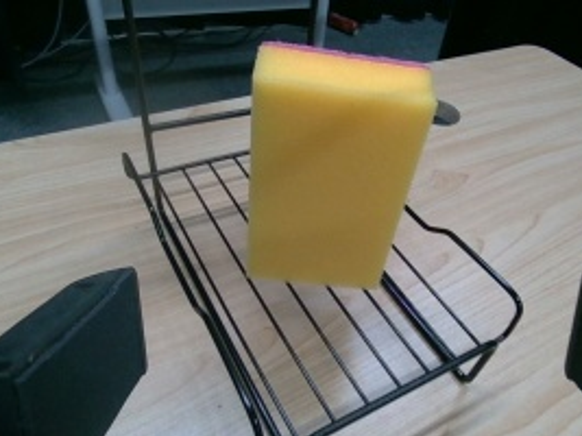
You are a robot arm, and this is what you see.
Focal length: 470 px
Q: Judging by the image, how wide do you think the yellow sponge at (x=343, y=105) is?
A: A grasp on the yellow sponge at (x=343, y=105) requires a jaw opening of about 6.5 cm.
